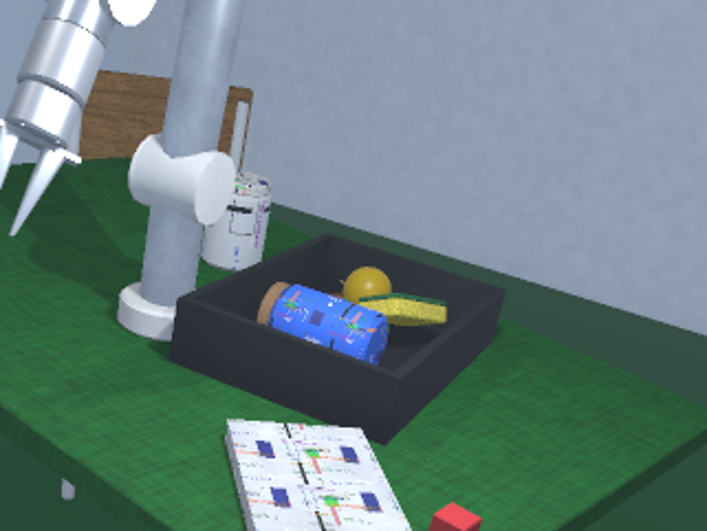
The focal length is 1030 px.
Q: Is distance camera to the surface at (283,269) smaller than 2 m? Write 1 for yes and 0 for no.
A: 1
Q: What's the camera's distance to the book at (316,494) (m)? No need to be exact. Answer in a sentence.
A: The book at (316,494) lies at roughly 0.9 m from the camera.
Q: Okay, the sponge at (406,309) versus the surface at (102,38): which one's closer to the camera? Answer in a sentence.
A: Of the sponge at (406,309) and the surface at (102,38), the shallower in depth is the surface at (102,38).
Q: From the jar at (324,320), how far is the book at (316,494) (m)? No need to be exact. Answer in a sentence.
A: Measured in 3D, the distance from the jar at (324,320) to the book at (316,494) is 0.3 m.
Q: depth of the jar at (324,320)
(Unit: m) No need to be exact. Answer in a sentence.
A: From where the picture was taken, the jar at (324,320) is about 1.1 m away.
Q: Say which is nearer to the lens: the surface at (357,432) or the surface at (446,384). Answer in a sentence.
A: Of the surface at (446,384) and the surface at (357,432), the one nearer the lens is the surface at (357,432).
